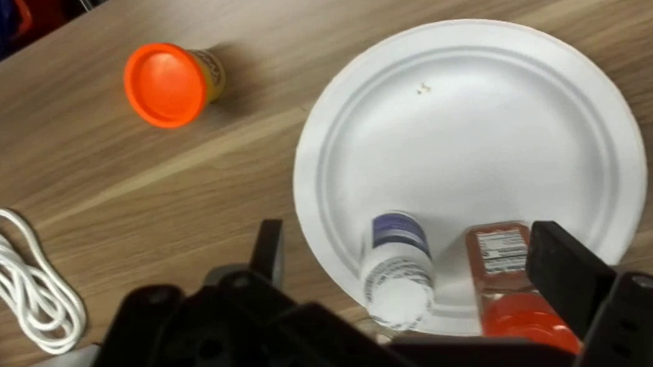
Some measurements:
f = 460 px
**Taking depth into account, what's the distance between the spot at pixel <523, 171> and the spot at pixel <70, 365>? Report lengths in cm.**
About 40.8 cm.

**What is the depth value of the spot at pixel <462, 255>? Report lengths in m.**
About 0.335 m.

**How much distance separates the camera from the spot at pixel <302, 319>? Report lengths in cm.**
About 9.3 cm.

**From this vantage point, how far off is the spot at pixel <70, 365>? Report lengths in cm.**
About 40.8 cm.

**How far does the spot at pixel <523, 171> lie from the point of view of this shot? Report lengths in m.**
About 0.307 m.

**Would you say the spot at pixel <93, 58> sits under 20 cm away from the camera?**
No.

